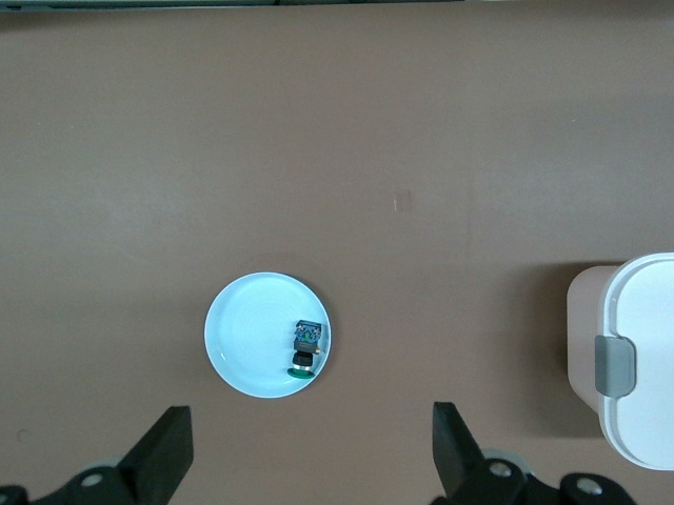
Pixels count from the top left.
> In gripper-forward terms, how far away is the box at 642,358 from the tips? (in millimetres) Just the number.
256
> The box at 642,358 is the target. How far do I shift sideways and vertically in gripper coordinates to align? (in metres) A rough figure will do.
0.33 to the right; 0.07 down
